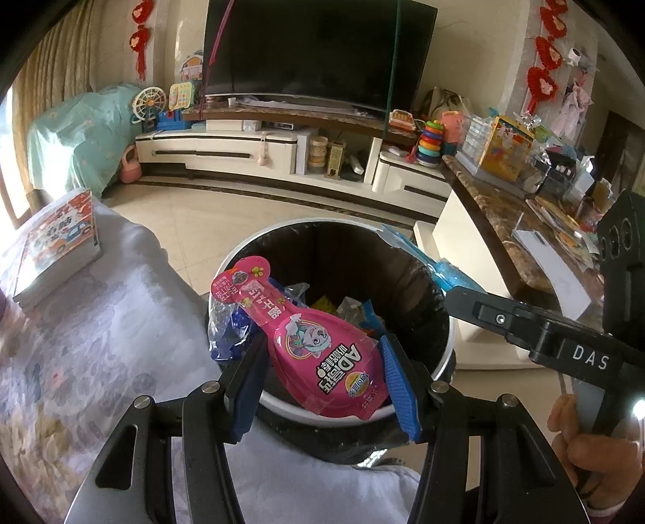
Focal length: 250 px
Estimate the distance between the camera and pixel (x=235, y=215).
1.074 m
If I'm looking through this camera, how far away is pixel (x=140, y=320)?
0.163 m
From the viewpoint of this shot, is pixel (x=331, y=149) under 2 m away? True or false?
True
